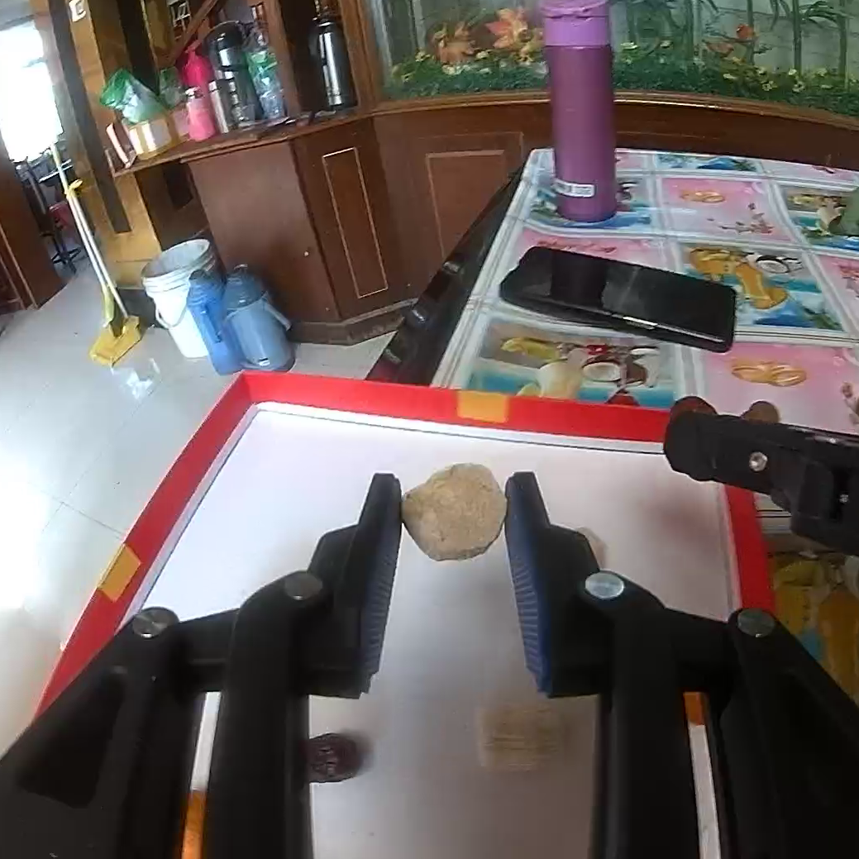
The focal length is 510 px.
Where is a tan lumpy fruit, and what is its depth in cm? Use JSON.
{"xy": [455, 522], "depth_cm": 11.6}
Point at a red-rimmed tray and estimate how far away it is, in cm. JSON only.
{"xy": [326, 396], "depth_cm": 27.0}
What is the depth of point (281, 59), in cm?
125.9
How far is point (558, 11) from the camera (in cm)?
36.0
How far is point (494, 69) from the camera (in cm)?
120.8
